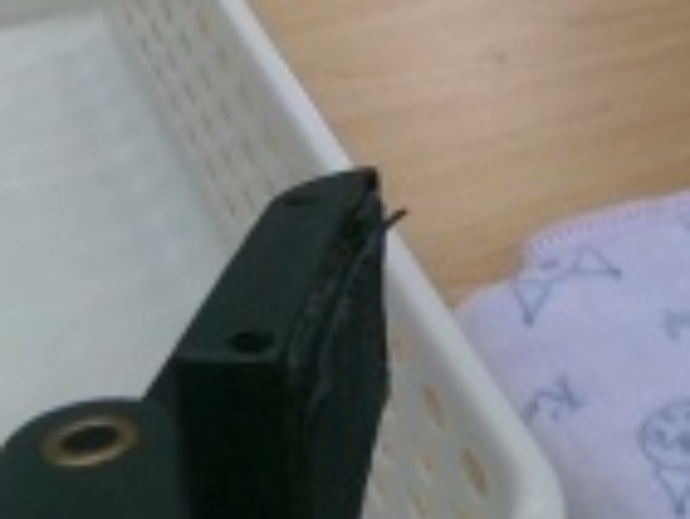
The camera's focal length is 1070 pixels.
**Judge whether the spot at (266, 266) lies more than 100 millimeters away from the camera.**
no

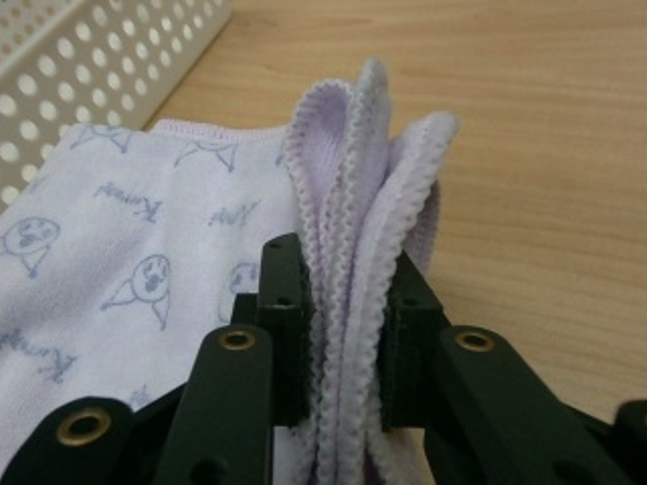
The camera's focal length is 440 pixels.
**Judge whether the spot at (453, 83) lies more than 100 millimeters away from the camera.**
yes

